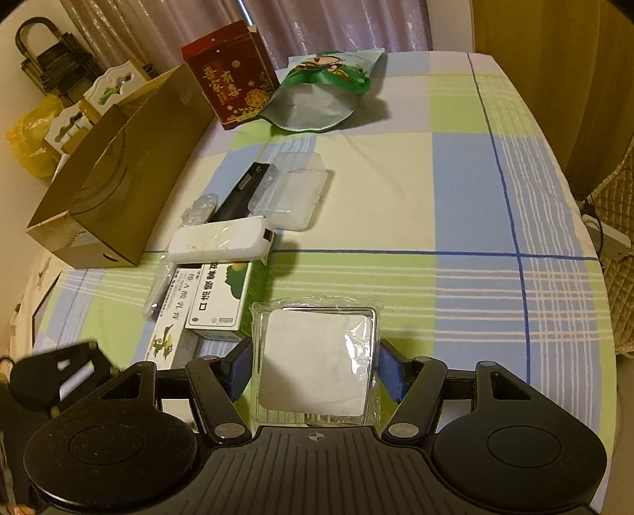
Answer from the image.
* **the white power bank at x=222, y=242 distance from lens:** 24 cm
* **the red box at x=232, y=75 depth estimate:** 35 cm
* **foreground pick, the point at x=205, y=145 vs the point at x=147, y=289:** the point at x=147, y=289
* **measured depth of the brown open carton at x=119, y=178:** 30 cm
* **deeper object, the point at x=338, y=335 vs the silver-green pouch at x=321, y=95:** the silver-green pouch at x=321, y=95
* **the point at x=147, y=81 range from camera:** 97 cm
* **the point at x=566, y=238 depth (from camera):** 20 cm
